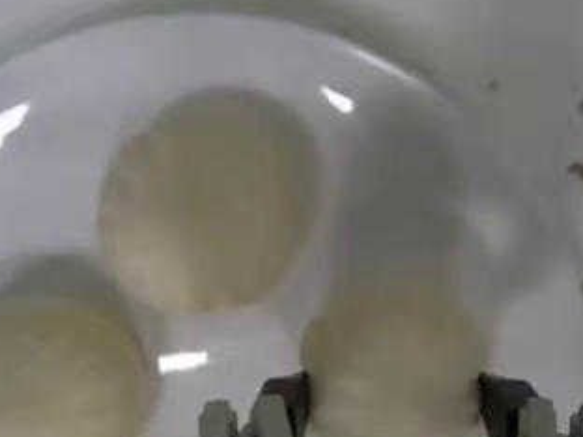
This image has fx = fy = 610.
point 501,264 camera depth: 290 mm
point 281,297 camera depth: 289 mm
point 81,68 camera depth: 285 mm
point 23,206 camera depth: 287 mm
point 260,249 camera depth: 272 mm
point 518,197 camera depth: 290 mm
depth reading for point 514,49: 295 mm
